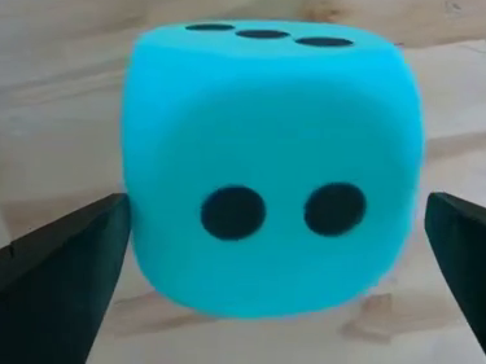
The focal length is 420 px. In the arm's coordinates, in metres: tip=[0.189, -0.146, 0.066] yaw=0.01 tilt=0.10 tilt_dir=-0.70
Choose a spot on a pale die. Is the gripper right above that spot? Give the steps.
Pale die: pixel (271, 158)
Spot straight below the gripper: (281, 207)
Gap right in the picture ≈ -0.004 m
Gap up in the picture ≈ 0.018 m
Picture right, in the arm's axes = (cos(yaw), sin(yaw)) = (cos(0.01), sin(0.01)) = (1.000, 0.010)
Picture up, in the arm's axes = (-sin(yaw), cos(yaw)) = (-0.010, 1.000)
Move = gap right × picture right + gap up × picture up = -0.004 × (1.000, 0.010) + 0.018 × (-0.010, 1.000) = (-0.004, 0.018) m
Goal = tip + move = (0.189, -0.146) + (-0.004, 0.018) = (0.185, -0.128) m
Distance to move = √((-0.004)² + 0.018²) = 0.018 m
Lined up (within 0.02 m)? 0.018 < 0.02, so yes
